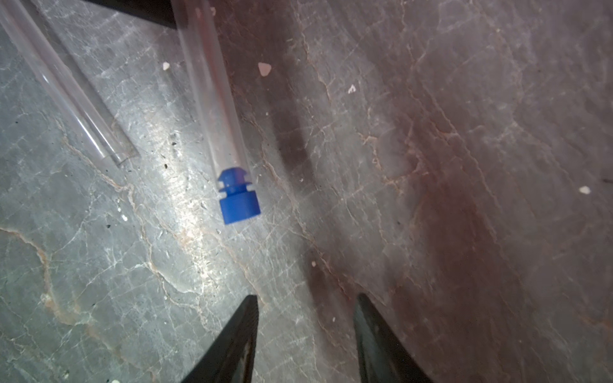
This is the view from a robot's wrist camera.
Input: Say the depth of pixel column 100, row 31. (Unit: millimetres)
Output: 137 millimetres.
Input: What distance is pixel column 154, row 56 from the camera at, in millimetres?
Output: Pixel column 154, row 56 sits about 139 millimetres away.
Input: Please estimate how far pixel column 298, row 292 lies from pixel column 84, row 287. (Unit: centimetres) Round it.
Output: They're about 14 centimetres apart.
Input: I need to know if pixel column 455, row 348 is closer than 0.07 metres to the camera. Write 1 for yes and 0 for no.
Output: 0
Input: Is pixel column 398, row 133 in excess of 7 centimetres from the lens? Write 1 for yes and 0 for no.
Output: 1
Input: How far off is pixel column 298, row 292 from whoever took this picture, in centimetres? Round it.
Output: I'd say 15 centimetres.
